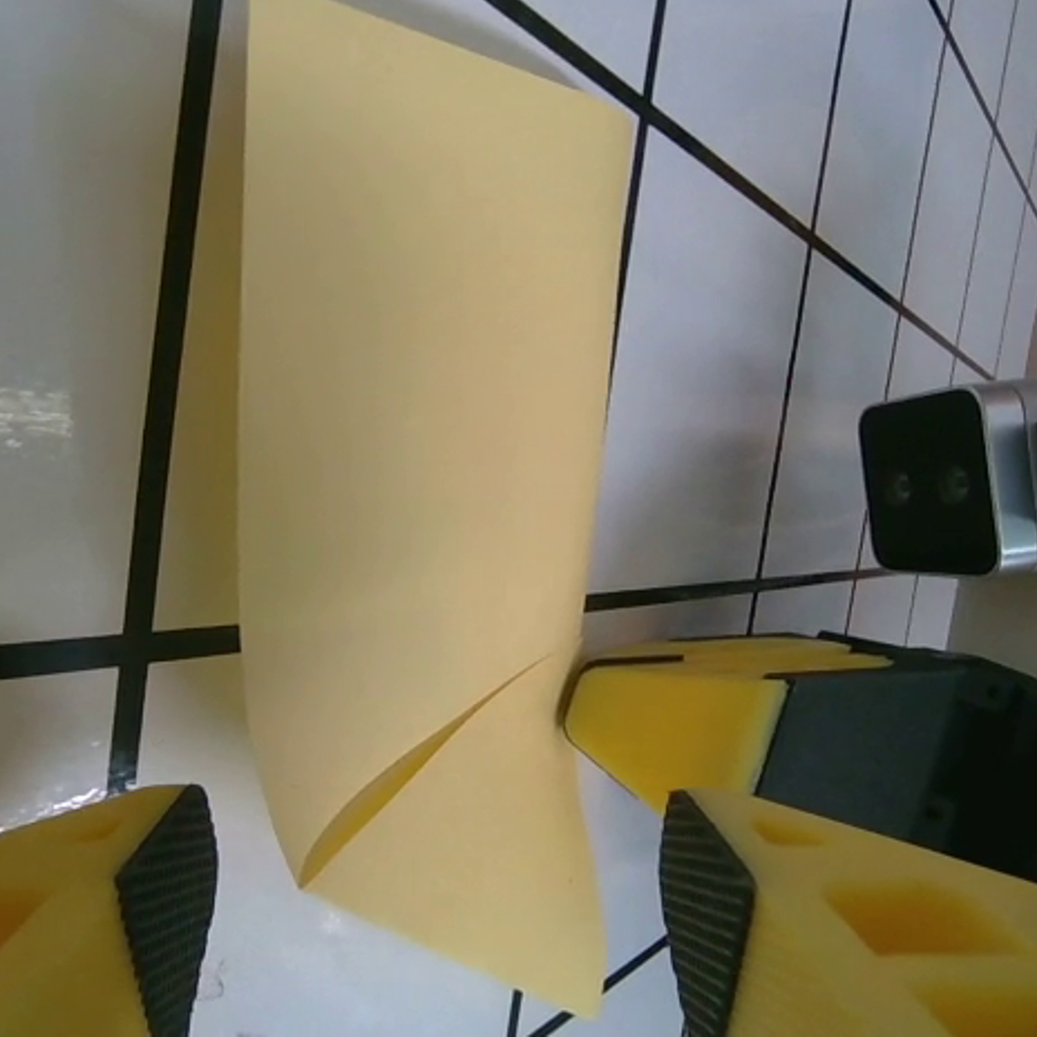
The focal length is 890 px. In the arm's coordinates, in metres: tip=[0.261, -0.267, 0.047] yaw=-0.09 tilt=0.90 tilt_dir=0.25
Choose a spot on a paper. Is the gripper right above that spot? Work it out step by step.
Paper: pixel (436, 188)
Where the gripper would land: (218, 724)
Error right in the picture ≈ 0.041 m
Error up in the picture ≈ 0.072 m
Picture right, in the arm's axes = (cos(yaw), sin(yaw)) = (cos(-0.09), sin(-0.09)) = (0.996, -0.090)
Picture up, in the arm's axes = (-sin(yaw), cos(yaw)) = (0.090, 0.996)
Move = error right * picture right + error up * picture up = 0.041 * (0.996, -0.090) + 0.072 * (0.090, 0.996) = (0.047, 0.068) m
Target = tip + move = (0.261, -0.267) + (0.047, 0.068) = (0.308, -0.199) m
Distance to move = sqrt(0.047^2 + 0.068^2) = 0.083 m
Lined up (within 0.02 m)? 0.083 >= 0.02, so no
